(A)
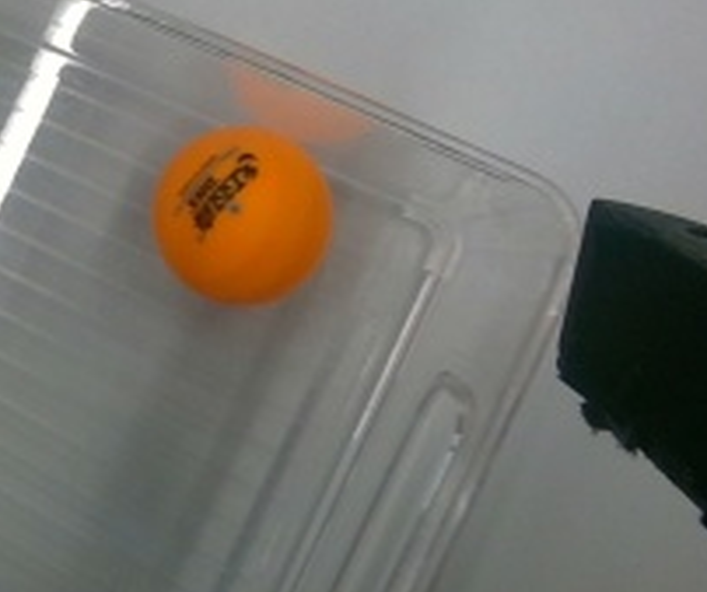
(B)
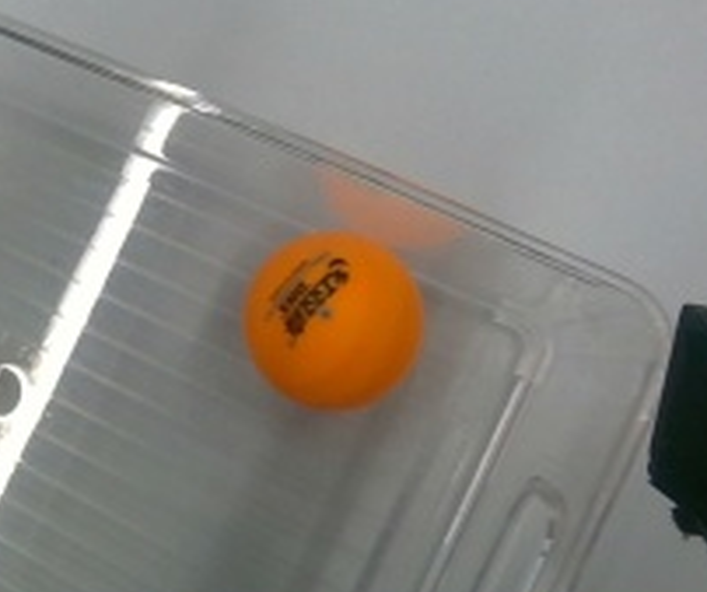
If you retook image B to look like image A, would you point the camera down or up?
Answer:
down
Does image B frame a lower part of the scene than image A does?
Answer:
no
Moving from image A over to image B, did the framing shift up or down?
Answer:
up
